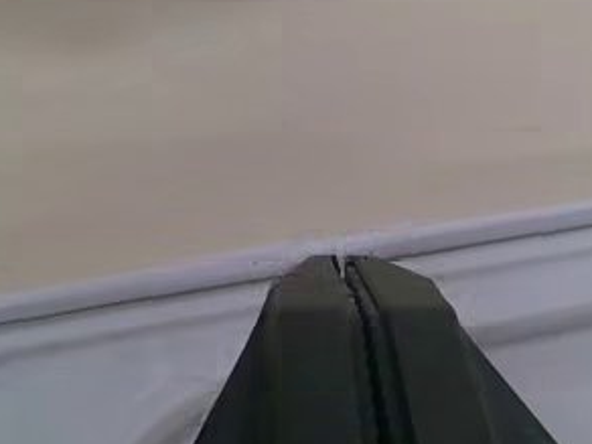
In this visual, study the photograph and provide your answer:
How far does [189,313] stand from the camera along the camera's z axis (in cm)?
12.2

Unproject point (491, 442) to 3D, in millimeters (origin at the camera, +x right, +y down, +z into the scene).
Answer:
(16, 18, 64)

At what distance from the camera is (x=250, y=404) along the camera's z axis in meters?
0.069

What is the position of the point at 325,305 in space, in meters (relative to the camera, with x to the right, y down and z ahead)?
(0.003, 0.008, 0.079)

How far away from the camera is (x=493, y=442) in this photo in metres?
0.064

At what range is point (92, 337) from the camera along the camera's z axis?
117mm

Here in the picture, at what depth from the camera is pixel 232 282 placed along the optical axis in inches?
4.92

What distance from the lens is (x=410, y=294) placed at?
0.270ft

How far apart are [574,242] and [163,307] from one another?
0.075 metres

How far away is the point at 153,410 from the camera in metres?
0.114

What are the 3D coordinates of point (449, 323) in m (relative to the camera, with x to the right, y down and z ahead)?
(0.015, 0.010, 0.077)

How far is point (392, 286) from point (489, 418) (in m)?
0.021

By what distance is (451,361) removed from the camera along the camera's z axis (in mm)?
71

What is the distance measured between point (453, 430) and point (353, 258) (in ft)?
0.114

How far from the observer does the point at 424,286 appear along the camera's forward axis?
0.281ft
